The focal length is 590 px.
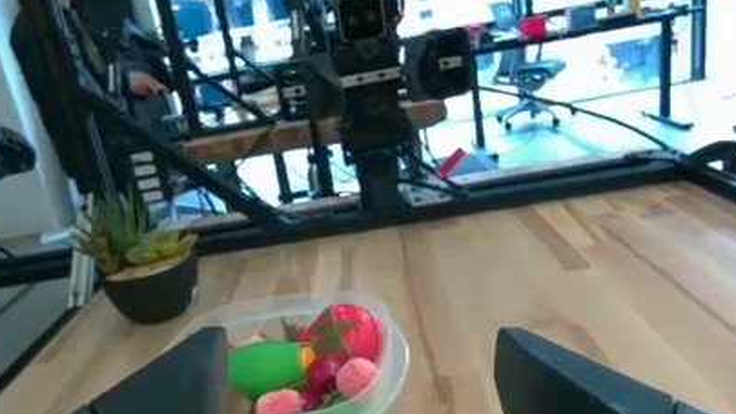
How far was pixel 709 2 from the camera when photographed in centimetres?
424.8

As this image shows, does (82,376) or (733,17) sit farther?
(733,17)

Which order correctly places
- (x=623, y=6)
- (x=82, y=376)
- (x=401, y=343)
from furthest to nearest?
1. (x=623, y=6)
2. (x=82, y=376)
3. (x=401, y=343)

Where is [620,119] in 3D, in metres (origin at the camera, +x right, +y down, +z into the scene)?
(1.654, -0.568, 4.097)

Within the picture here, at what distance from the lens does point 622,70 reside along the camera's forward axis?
4328mm

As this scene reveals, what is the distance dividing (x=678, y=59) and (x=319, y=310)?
15.227 ft

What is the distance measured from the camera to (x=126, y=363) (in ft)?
1.646

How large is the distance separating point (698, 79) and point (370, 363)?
4763mm

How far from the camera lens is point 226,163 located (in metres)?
1.727

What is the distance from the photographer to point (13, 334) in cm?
59.5

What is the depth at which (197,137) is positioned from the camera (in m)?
1.797

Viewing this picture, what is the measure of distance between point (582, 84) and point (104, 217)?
13.880 feet

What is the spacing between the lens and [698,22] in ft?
14.145

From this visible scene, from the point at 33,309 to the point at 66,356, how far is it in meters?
0.173

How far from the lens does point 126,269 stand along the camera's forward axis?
1.846ft

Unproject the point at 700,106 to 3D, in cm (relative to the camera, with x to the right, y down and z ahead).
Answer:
(217.6, -65.0, 412.0)

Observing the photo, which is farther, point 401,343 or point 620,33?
point 620,33

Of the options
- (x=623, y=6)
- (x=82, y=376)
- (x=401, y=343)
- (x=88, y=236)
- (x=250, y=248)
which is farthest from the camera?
(x=623, y=6)

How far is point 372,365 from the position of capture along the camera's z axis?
14.18 inches

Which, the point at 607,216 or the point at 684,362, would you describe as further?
the point at 607,216

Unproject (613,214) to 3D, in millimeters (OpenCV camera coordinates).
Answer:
(267, 9, 672)

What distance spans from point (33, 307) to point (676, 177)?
0.782 metres

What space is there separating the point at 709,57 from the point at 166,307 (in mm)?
4695
